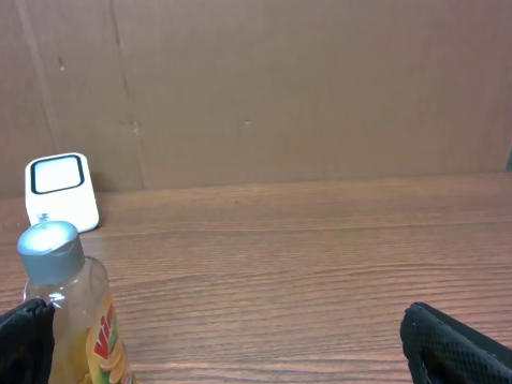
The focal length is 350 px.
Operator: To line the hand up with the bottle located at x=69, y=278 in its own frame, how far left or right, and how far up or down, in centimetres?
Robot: 9.2 to the left, 5.1 down
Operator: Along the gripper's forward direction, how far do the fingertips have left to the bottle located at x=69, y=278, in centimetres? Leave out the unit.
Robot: 8.0
